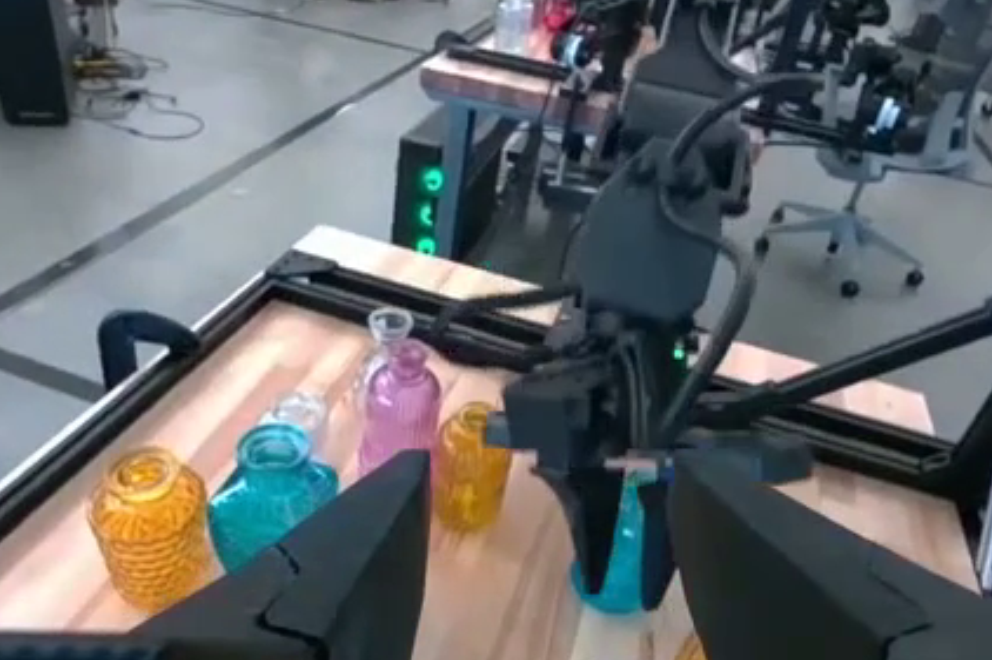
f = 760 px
Moving straight along its axis, the tool tip reaches the level of the amber-yellow vase @ <149, 494> after 322 millimeters.
In the wrist camera view, aligning the jaws with the amber-yellow vase @ <149, 494> takes a move of 227 millimeters to the left and 193 millimeters down.
The lateral move that lines the hand up with the teal vase @ <280, 487> is 145 millimeters to the left.
